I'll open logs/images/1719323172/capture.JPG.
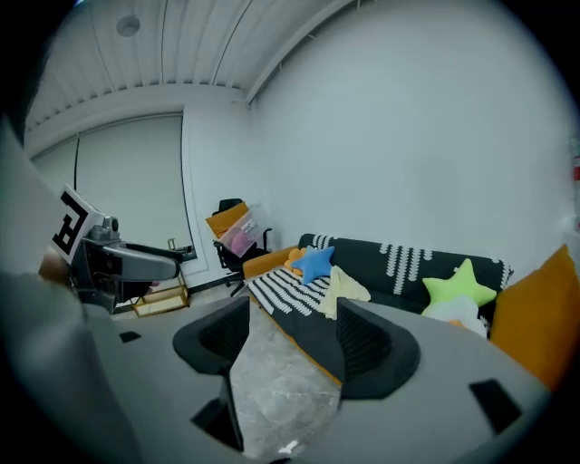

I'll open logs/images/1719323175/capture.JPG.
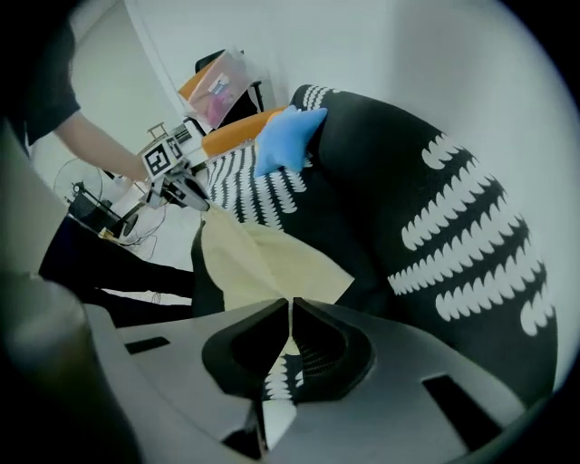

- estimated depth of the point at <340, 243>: 352 mm.
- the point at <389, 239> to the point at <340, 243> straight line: 128 mm.
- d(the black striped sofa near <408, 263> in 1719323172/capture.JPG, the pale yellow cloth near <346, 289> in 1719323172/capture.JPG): 391 mm.
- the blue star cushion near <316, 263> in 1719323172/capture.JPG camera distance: 964 mm.
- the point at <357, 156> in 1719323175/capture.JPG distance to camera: 296 mm.
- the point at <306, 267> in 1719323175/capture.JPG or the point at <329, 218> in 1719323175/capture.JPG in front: The point at <306, 267> in 1719323175/capture.JPG.
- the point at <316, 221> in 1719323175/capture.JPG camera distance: 395 mm.
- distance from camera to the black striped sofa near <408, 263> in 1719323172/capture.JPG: 623 mm.
